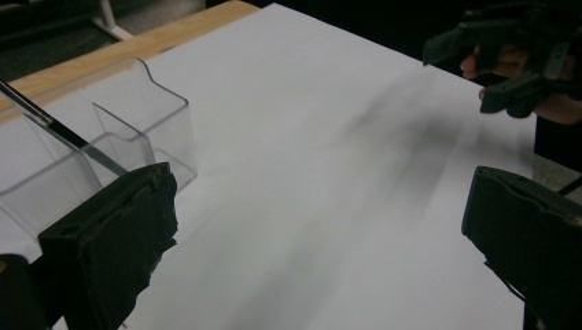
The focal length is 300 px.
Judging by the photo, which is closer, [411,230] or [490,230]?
[490,230]

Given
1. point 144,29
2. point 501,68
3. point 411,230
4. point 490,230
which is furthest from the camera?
point 144,29

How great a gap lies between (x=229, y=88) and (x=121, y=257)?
0.348 meters

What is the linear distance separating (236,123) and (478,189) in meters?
0.292

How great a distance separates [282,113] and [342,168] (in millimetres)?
106

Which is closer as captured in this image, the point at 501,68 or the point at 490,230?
the point at 490,230

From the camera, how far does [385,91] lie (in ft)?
1.435

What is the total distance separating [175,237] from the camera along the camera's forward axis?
0.797 ft

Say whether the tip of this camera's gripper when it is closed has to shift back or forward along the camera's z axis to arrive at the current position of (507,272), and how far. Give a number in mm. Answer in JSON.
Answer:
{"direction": "back", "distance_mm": 40}

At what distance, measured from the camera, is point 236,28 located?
1.653ft

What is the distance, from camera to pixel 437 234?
0.284 metres

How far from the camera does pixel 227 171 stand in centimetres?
29.7

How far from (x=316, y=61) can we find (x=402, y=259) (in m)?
0.326

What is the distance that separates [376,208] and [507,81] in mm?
151

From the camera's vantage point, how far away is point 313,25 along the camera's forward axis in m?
0.551

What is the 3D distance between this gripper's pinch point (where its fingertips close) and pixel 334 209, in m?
0.180

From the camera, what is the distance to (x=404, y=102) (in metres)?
0.426

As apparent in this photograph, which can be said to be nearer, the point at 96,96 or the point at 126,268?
the point at 126,268

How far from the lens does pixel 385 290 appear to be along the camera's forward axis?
240 millimetres

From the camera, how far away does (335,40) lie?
524 millimetres

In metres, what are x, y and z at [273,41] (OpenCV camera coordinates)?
(-0.026, -0.202, 0.490)

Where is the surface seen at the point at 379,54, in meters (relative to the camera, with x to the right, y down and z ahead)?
(0.156, -0.191, 0.514)

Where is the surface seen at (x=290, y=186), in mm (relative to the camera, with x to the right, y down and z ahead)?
(1, 22, 296)

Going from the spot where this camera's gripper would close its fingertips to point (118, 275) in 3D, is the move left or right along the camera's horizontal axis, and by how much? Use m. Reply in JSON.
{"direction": "left", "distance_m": 0.048}

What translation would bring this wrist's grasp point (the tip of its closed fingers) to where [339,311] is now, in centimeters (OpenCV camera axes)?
(2.7, 10.4, 11.1)

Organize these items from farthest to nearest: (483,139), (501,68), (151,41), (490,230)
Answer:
1. (151,41)
2. (483,139)
3. (501,68)
4. (490,230)

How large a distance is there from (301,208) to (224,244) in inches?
3.06
